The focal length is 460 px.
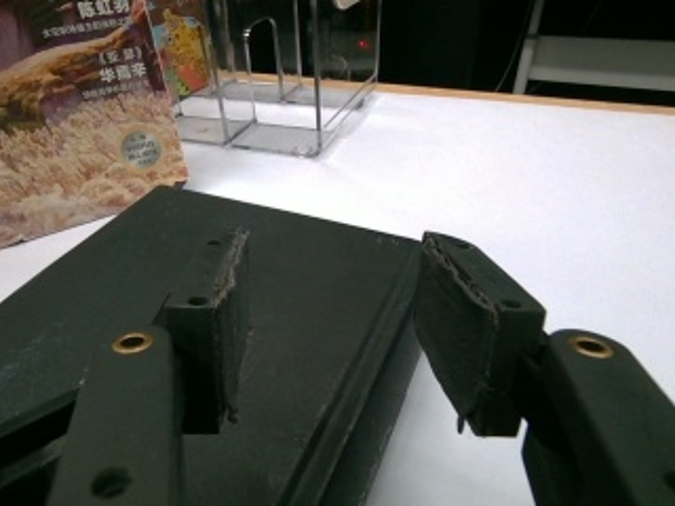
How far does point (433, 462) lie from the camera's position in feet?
0.52

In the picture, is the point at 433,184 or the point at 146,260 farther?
the point at 433,184

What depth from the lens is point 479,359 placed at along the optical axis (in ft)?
0.26

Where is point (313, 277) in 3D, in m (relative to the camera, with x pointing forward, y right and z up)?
(0.177, -0.010, -0.009)

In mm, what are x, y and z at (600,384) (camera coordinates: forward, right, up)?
(63, 34, -17)

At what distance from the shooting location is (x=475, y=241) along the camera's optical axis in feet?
0.84

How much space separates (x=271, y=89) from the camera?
17.47 inches

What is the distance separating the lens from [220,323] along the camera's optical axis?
7.5 centimetres

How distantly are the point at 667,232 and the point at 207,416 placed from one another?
0.27 metres

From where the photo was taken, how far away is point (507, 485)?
15.2 centimetres

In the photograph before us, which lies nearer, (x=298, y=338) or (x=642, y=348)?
(x=298, y=338)

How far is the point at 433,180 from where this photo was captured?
30.9 centimetres

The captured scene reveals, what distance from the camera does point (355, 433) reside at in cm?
12.8

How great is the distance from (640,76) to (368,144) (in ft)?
5.43

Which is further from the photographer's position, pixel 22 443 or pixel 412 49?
pixel 412 49

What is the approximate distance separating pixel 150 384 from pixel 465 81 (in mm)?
1675

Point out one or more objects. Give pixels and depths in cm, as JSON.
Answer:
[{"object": "black cover", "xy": [93, 306], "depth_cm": 16.9}]

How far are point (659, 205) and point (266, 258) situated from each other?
23.4cm
